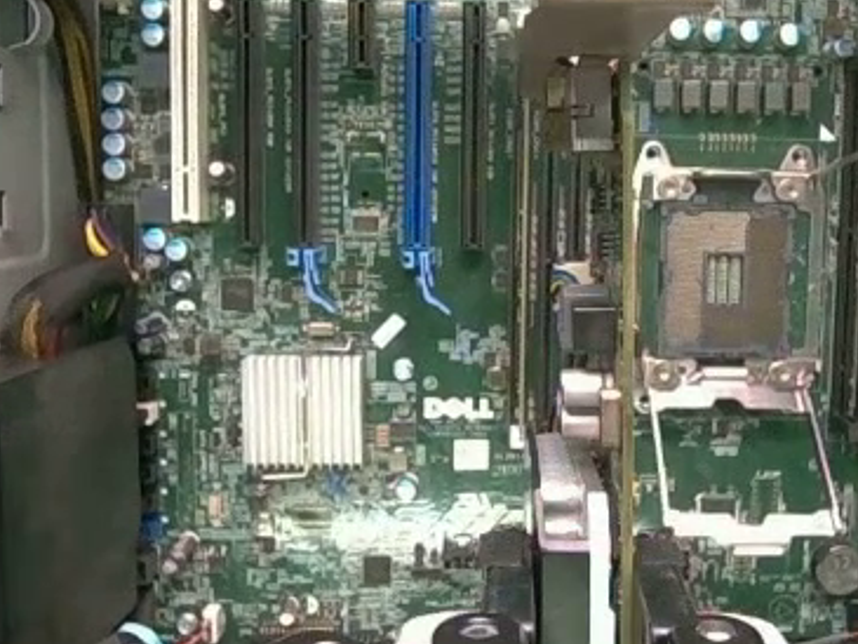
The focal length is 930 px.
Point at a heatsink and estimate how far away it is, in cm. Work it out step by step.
Position in the image: (302, 396)
Opposite edges: (243, 413), (363, 413)
Apparent size = 363 − 243 = 120 px
True size ≈ 4.4 cm
Depth = focal length × true size ÷ apparent size = 930 × 4.4 ÷ 120 = 34.1 cm
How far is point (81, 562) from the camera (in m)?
0.279
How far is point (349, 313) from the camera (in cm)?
34.5
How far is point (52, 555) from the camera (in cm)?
26.0
